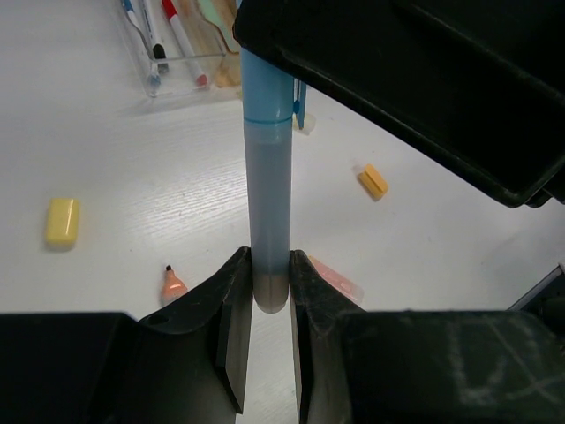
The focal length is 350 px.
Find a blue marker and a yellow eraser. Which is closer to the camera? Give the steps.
Blue marker: pixel (132, 18), depth ≈ 38.5 cm
Yellow eraser: pixel (62, 221), depth ≈ 29.5 cm
Compare the depths: 29.5 < 38.5
Closer: yellow eraser
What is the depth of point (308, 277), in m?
0.105
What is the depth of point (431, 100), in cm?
7.5
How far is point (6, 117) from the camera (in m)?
0.315
